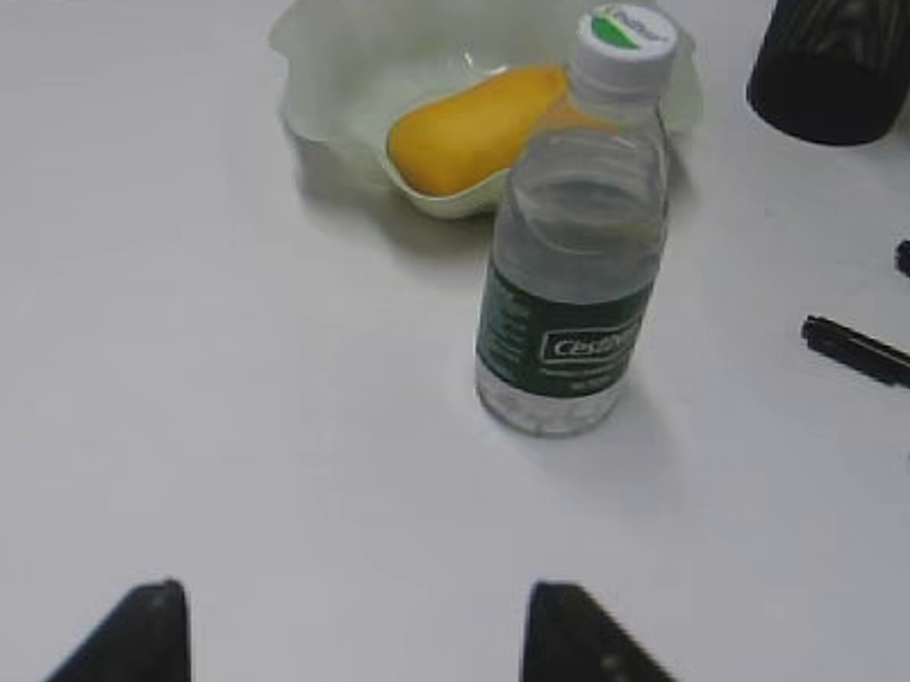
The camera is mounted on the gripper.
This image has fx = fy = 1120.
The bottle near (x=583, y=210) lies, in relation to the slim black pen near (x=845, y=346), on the left side of it in the image.
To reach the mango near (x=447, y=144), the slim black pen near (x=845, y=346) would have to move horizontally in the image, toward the left.
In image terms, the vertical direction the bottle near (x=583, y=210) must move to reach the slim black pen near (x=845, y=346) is down.
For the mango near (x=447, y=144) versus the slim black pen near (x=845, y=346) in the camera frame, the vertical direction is up.
